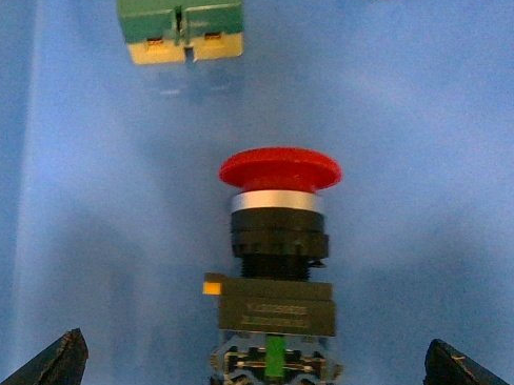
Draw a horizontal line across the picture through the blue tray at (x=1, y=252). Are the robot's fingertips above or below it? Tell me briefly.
The robot's fingertips appear below the blue tray at (x=1, y=252) in the picture.

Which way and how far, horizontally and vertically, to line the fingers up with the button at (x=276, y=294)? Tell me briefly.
0.009 m to the right and 0.001 m up, roughly.

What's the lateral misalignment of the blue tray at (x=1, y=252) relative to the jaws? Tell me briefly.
0.083 m to the left.

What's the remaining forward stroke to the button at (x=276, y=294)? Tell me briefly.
0.015 m from the fingertips.

